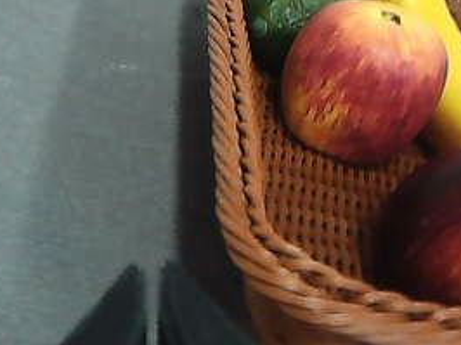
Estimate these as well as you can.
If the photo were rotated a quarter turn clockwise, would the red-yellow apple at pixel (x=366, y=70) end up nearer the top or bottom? bottom
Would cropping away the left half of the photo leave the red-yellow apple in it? yes
